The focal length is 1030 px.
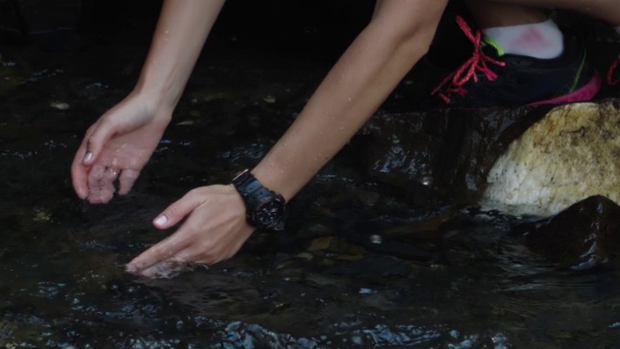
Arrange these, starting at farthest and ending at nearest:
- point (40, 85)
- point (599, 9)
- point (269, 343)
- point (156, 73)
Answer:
point (40, 85) > point (599, 9) > point (156, 73) > point (269, 343)

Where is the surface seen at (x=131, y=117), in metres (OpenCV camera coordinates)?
(-0.42, -0.13, 2.39)

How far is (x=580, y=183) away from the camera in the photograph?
2.78 metres

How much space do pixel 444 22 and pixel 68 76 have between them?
1.44 m

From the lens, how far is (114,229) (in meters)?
2.55

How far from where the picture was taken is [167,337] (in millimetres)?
2030

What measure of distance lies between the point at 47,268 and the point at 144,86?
48 centimetres

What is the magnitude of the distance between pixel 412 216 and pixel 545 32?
70cm

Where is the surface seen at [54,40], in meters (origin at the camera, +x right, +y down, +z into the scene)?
(-1.05, -0.55, 4.21)

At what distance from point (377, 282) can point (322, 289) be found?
0.13 m

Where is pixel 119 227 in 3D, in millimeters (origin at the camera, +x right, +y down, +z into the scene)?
(-477, 132, 2556)

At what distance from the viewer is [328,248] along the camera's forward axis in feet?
8.25

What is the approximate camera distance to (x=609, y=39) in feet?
13.8

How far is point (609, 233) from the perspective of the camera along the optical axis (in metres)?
2.49

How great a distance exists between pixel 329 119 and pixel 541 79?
1.05 m

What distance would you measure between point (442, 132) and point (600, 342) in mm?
971

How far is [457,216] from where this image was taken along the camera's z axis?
8.95 ft

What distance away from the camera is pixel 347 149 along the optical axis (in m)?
3.03

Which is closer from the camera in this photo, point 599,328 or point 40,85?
point 599,328

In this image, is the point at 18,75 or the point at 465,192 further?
the point at 18,75

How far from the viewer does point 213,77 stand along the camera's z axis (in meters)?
3.72

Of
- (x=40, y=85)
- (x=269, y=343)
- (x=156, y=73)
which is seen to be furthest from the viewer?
(x=40, y=85)
